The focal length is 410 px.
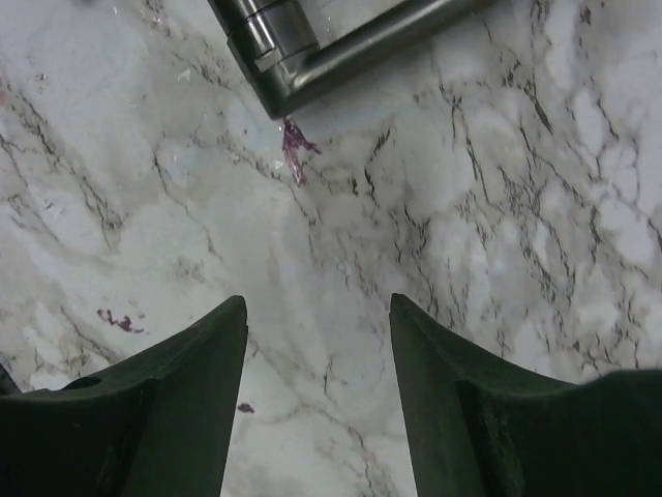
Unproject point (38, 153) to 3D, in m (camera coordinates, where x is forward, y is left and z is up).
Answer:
(0.178, 0.131, 0.043)

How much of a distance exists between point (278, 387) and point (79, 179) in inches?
5.51

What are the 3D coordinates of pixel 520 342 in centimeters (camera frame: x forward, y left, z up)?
(18.7, -8.6, -4.2)

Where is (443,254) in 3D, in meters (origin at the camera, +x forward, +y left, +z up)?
(0.174, -0.047, -0.002)

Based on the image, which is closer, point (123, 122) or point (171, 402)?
point (171, 402)

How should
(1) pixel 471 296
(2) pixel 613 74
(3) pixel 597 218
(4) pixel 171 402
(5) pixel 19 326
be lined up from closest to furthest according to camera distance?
(4) pixel 171 402, (2) pixel 613 74, (3) pixel 597 218, (1) pixel 471 296, (5) pixel 19 326

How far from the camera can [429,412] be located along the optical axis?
90 millimetres

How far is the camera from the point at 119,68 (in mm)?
159

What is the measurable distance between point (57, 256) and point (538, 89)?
226mm

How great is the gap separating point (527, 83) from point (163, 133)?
0.14 meters

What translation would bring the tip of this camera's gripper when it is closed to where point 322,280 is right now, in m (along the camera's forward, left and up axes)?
(0.037, -0.001, 0.006)

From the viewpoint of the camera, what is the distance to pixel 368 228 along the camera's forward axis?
0.17 metres

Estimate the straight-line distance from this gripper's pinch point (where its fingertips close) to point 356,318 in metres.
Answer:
0.05

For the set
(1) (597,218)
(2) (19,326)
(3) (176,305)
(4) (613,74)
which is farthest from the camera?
(2) (19,326)

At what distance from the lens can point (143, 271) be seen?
0.20 meters

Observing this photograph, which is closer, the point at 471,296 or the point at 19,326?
the point at 471,296

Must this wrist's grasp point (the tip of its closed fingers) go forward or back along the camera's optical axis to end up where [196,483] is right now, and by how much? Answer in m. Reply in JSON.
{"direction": "back", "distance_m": 0.057}

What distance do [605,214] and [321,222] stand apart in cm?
11.4

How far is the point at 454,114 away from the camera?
0.493 ft

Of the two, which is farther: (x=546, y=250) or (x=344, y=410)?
(x=344, y=410)

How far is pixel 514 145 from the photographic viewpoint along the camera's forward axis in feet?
0.50

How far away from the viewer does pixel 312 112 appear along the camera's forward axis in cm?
15.6

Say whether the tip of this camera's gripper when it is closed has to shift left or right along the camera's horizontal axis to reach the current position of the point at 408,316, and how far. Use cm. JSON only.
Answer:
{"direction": "right", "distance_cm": 2.7}

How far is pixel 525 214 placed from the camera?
162 millimetres

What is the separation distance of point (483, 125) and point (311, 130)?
65mm

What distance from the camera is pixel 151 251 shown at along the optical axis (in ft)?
0.63

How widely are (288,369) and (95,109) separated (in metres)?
0.15
